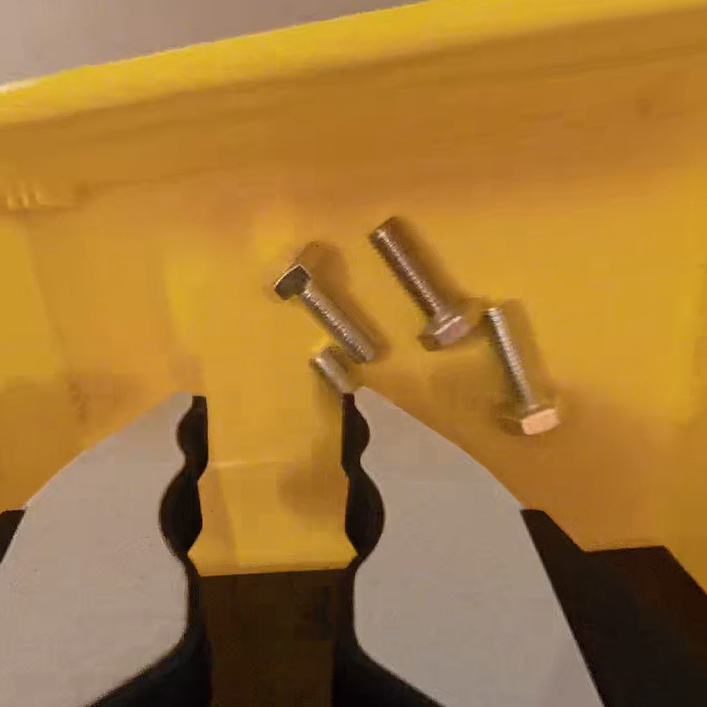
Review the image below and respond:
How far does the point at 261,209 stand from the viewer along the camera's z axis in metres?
0.175

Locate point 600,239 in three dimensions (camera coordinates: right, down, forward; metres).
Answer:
(0.063, -0.028, 0.180)

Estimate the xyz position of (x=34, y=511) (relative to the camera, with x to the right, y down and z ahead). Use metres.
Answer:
(-0.049, 0.024, 0.086)

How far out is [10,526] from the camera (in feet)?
0.273

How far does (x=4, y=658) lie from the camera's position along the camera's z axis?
2.45 inches

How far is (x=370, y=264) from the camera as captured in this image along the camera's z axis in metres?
0.180

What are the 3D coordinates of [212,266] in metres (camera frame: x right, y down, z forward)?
(-0.042, -0.023, 0.179)

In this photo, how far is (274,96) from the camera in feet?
0.285

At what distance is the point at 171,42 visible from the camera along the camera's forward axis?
0.168 metres

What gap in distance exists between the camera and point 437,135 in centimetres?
16.0

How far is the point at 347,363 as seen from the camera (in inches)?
7.38

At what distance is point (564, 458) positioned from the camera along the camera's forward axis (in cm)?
19.8
